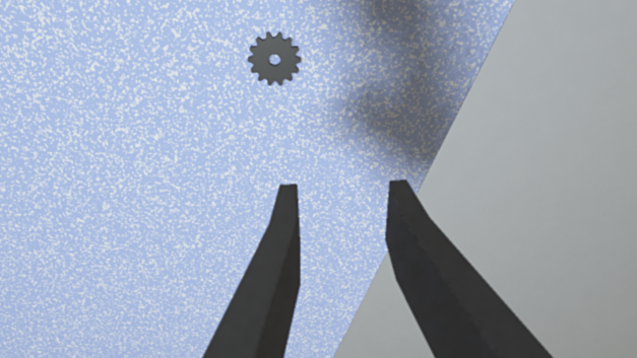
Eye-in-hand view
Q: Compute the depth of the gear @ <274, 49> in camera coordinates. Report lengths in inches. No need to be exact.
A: The gear @ <274, 49> sits about 15 inches away.
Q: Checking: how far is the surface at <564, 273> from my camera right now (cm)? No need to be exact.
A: Maybe 185 centimetres.
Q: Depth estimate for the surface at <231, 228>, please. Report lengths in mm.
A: It's about 476 millimetres away.
